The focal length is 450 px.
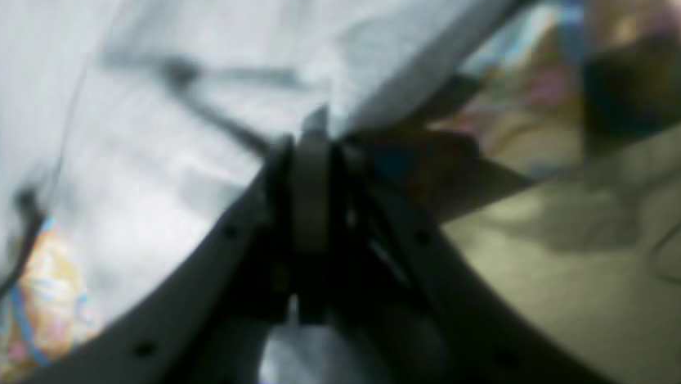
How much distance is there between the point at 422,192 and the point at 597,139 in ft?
0.174

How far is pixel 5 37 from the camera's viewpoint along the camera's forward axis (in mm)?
167

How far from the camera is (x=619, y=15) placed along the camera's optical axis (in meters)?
0.126

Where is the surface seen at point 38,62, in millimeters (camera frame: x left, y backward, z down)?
(115, -165, -49)

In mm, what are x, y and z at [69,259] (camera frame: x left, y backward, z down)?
(112, -180, 28)

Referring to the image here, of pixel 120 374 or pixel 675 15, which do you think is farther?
pixel 675 15

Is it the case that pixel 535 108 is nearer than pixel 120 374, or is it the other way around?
pixel 120 374

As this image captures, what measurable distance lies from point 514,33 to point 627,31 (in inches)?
1.16

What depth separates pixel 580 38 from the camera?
130 mm

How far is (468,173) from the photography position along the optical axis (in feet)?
0.476

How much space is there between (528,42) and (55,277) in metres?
0.205

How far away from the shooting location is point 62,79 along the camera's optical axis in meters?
0.160

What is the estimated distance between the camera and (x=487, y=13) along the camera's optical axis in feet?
0.404

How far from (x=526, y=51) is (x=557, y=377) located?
0.343ft

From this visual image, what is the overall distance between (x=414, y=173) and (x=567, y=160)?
46 mm

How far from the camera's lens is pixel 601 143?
13.5 centimetres

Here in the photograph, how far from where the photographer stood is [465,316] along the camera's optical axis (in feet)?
0.216

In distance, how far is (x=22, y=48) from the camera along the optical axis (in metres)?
0.166

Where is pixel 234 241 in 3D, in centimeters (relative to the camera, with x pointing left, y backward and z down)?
(2.0, -8.2, 0.9)
